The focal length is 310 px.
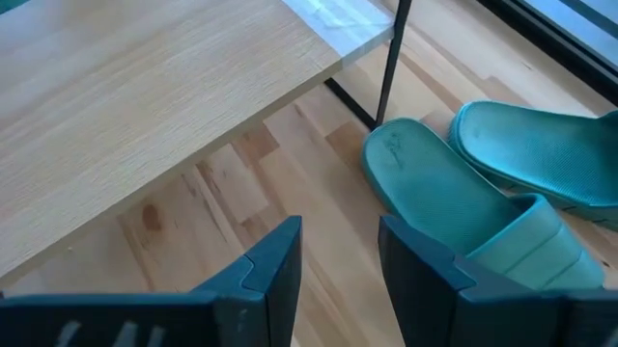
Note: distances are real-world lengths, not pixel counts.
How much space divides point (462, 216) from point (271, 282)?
25.6cm

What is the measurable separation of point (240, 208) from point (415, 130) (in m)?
0.191

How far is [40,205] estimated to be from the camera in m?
0.171

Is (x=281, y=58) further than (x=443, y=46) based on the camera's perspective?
No

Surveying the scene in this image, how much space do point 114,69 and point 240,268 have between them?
20.2 centimetres

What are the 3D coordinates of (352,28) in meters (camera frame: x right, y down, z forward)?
(0.025, -0.098, 0.208)

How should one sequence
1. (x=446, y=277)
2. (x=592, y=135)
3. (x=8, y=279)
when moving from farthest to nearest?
(x=592, y=135) → (x=8, y=279) → (x=446, y=277)

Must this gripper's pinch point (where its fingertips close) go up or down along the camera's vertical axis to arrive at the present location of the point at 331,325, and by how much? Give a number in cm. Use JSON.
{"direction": "down", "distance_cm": 11.4}

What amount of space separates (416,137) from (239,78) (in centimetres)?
18.4

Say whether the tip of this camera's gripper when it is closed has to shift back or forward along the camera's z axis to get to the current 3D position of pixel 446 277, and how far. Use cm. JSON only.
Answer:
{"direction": "back", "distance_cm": 4.5}

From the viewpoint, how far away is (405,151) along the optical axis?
0.999 feet

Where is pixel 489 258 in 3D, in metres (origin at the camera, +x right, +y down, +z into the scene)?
(0.127, 0.062, 0.227)

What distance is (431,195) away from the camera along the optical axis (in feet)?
0.940

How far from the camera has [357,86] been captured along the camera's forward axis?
365 millimetres

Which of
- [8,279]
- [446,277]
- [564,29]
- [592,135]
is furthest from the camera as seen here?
[564,29]

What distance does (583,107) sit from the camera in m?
0.337

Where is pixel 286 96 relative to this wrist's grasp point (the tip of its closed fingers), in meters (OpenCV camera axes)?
(-0.028, -0.067, 0.086)

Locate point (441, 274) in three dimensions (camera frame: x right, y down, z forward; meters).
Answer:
(0.026, 0.021, 0.065)

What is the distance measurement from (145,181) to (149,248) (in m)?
0.167

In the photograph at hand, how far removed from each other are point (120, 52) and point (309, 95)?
0.199 meters

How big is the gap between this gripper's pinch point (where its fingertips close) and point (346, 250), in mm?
196

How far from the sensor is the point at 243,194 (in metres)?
0.324

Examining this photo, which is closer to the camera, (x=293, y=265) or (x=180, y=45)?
(x=293, y=265)

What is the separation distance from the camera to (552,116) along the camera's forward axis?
0.305 m

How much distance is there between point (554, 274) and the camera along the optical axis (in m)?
0.225

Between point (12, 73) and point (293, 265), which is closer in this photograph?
point (293, 265)

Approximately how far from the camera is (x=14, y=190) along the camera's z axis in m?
0.175
